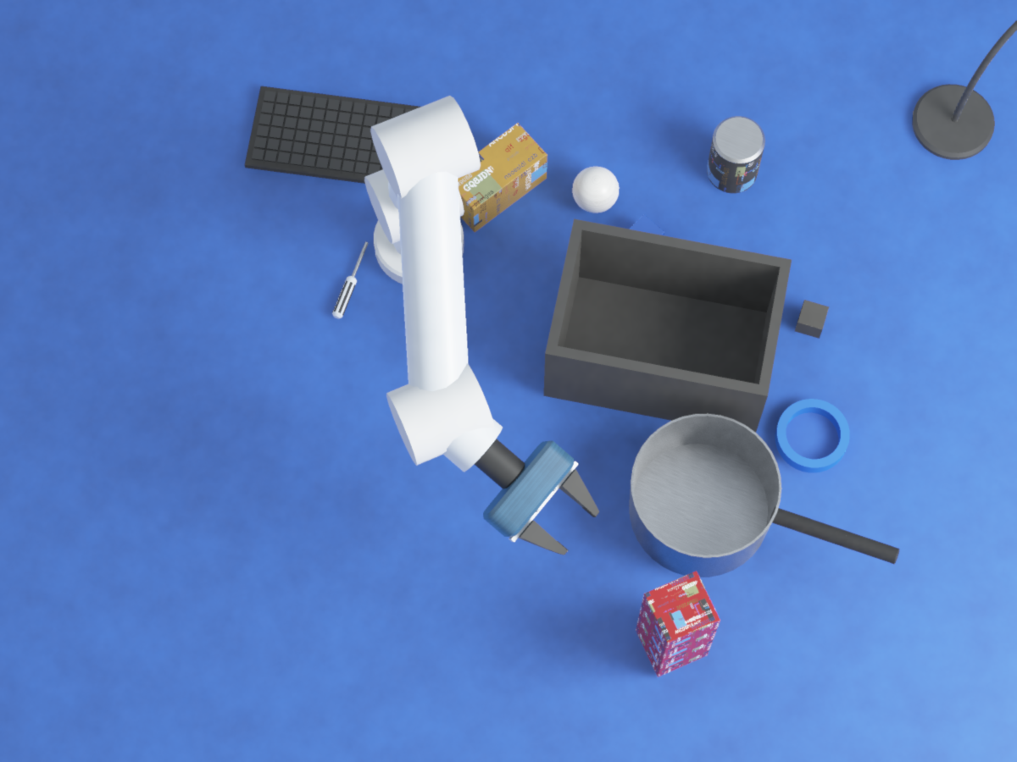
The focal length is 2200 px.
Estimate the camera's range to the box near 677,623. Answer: 2.76m.
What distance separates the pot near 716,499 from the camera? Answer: 3.03m.
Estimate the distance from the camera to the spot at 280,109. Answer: 3.22m.
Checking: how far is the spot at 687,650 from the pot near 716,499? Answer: 0.26m.
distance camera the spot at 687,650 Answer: 2.86m.
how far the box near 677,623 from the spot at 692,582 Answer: 0.06m.
